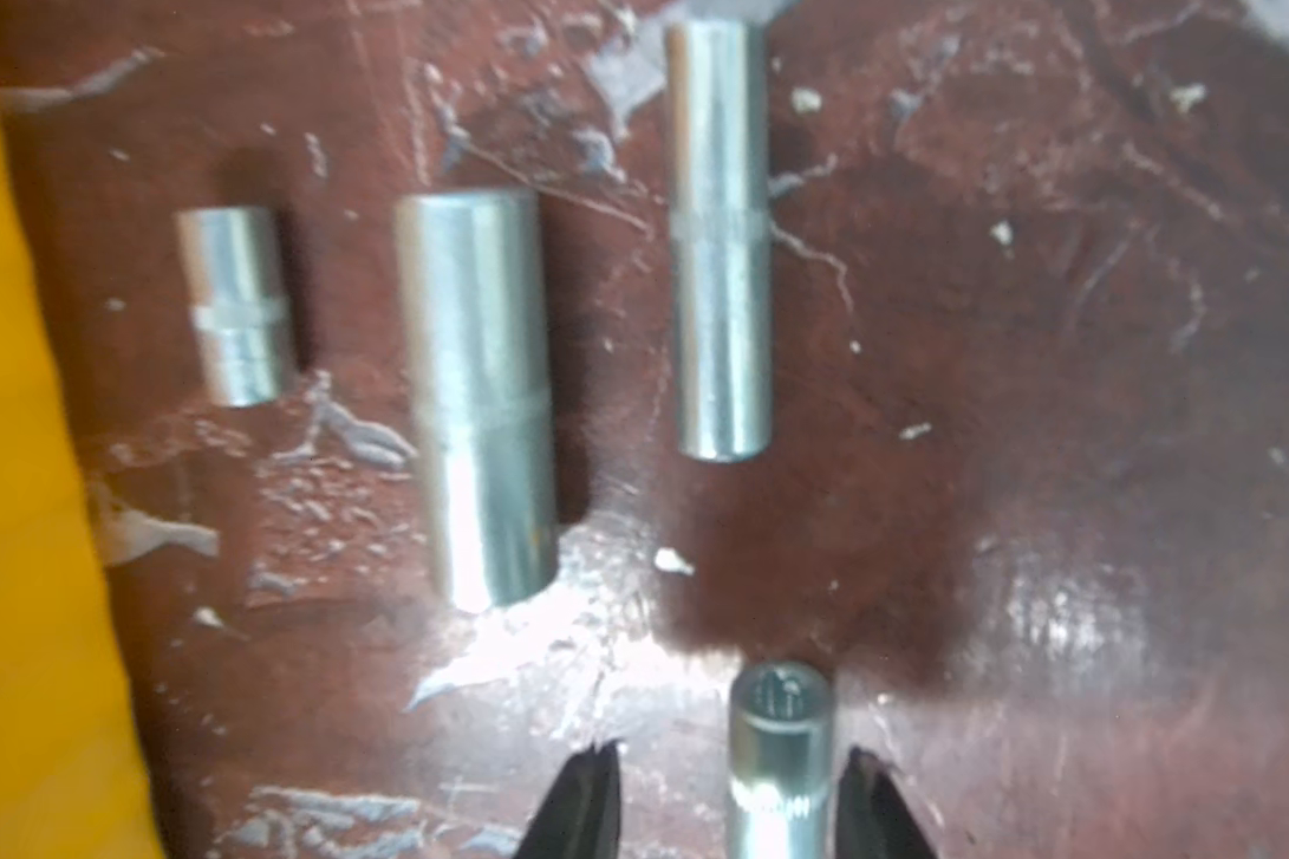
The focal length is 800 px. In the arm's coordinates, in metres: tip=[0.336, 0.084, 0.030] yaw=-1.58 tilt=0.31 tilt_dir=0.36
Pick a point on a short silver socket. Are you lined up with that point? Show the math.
Short silver socket: at (781, 782)
Going straight down, the gripper lands at: (731, 742)
Gap right in the picture ≈ 0.007 m
Gap up in the picture ≈ -0.004 m
Picture right, in the arm's axes = (cos(yaw), sin(yaw)) = (cos(-1.58), sin(-1.58)) = (-0.009, -1.000)
Picture up, in the arm's axes = (-sin(yaw), cos(yaw)) = (1.000, -0.009)
Move = gap right × picture right + gap up × picture up = 0.007 × (-0.009, -1.000) + (-0.004) × (1.000, -0.009) = (-0.004, -0.007) m
Target = tip + move = (0.336, 0.084) + (-0.004, -0.007) = (0.332, 0.077) m
Length of the move = √((-0.004)² + (-0.007)²) = 0.008 m
Lined up (within 0.02 m)? 0.008 < 0.02, so yes
